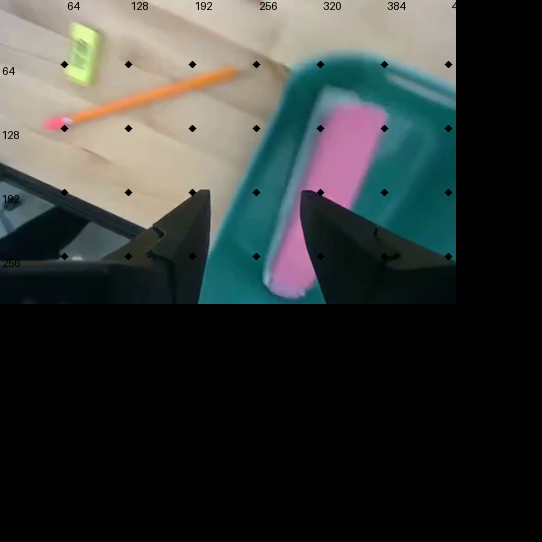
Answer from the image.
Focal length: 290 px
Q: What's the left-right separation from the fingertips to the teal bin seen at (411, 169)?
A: 12.9 centimeters to the right
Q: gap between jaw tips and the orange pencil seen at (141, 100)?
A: 17.3 centimeters
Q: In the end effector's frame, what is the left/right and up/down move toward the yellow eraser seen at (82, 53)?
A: 13.5 centimeters to the left, 4.9 centimeters up
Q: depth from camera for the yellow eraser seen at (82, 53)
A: 23.8 centimeters
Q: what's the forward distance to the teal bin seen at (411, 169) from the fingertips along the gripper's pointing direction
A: 10.7 centimeters
